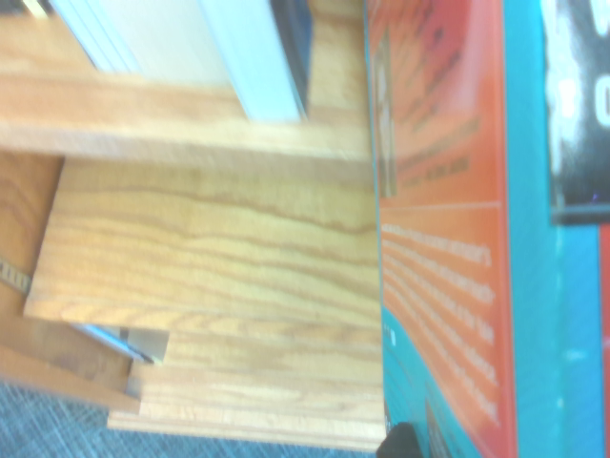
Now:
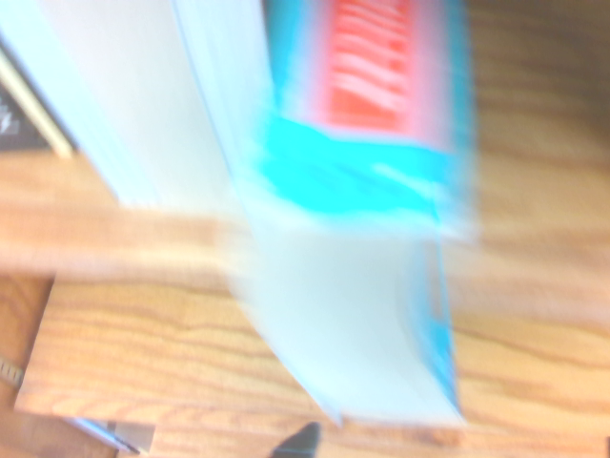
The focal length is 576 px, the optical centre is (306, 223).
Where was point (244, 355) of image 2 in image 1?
[251, 264]
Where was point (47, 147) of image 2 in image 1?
[21, 7]
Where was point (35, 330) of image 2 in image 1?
[41, 238]
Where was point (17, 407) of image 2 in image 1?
[26, 313]
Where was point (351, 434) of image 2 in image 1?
[358, 341]
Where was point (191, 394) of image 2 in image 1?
[198, 301]
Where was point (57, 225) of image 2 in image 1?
[33, 94]
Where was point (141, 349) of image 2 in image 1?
[148, 257]
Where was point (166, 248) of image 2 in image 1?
[151, 119]
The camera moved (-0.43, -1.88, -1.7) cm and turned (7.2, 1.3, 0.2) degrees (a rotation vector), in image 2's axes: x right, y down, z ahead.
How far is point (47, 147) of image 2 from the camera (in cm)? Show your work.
Match in image 1: (21, 7)
Lens distortion: small
With the camera's turn undone = (21, 7) rotated by (-7.2, -1.3, -0.2) degrees = (15, 85)
Shift in y = 85 - 147 = -62 px
Pixels from centre = 85 - 223 = -138 px
Depth = (focal length * move down - pixels from centre * move ahead) / shift = (576 * (-1.88) - (-138) * (-1.7)) / (-62) = (-1082.88 - 234.6) / (-62) = -1317.48 / (-62) = 21.2 cm
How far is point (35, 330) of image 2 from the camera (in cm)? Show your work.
Match in image 1: (41, 238)
Lens distortion: small
With the camera's turn undone = (41, 238) rotated by (-7.2, -1.3, -0.2) degrees = (22, 313)
Shift in y = 313 - 330 = -17 px
Pixels from centre = 313 - 223 = 90 px
Depth = (focal length * move down - pixels from centre * move ahead) / shift = (576 * (-1.88) - 90 * (-1.7)) / (-17) = (-1082.88 - (-153)) / (-17) = -929.88 / (-17) = 54.7 cm
